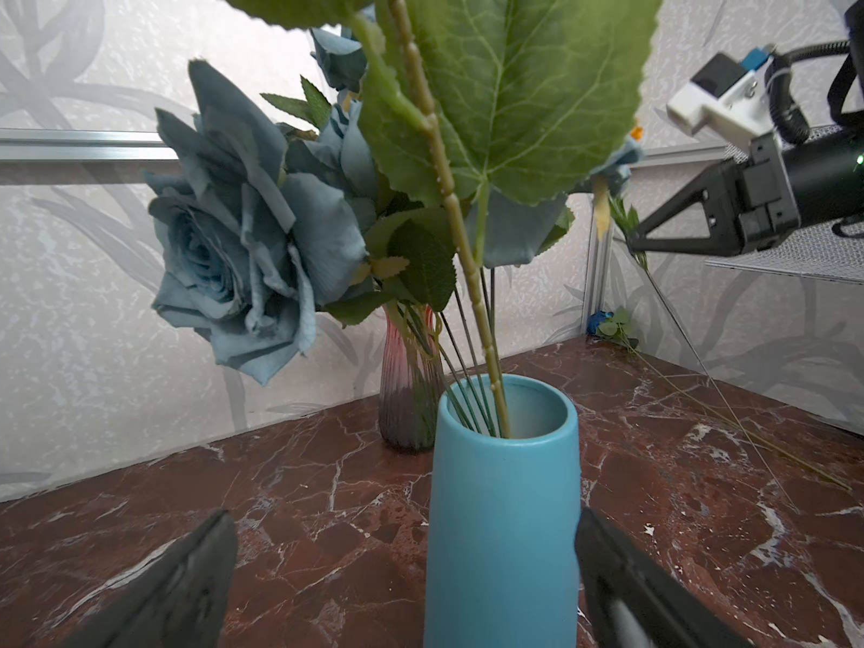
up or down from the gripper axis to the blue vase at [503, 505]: down
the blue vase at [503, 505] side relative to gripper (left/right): right
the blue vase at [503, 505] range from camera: 163 mm
